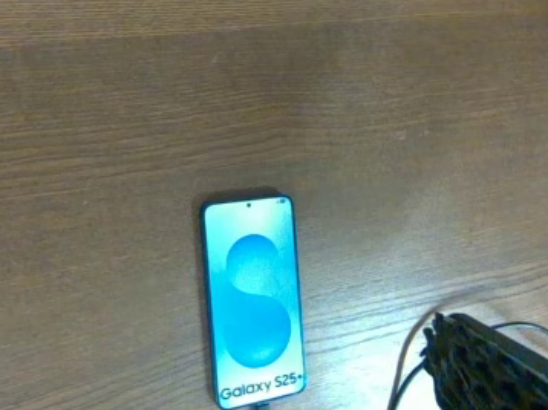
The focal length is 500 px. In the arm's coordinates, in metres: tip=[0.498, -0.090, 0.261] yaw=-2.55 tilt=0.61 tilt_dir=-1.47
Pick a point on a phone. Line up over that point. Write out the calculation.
Phone: pixel (247, 227)
Going straight down, the gripper lands at: (85, 232)
Gap right in the image ≈ 0.118 m
Gap up in the image ≈ 0.004 m
Image right, in the arm's axes = (cos(yaw), sin(yaw)) = (cos(-2.55), sin(-2.55)) = (-0.830, -0.558)
Image up, in the arm's axes = (-sin(yaw), cos(yaw)) = (0.558, -0.830)
Move = gap right · image right + gap up · image up = 0.118 · (-0.830, -0.558) + 0.004 · (0.558, -0.830) = (-0.096, -0.069) m
Target = tip + move = (0.498, -0.090) + (-0.096, -0.069) = (0.402, -0.159) m
Length of the move = √((-0.096)² + (-0.069)²) = 0.118 m
Lined up already (within 0.02 m)? 0.118 ≥ 0.02, so no
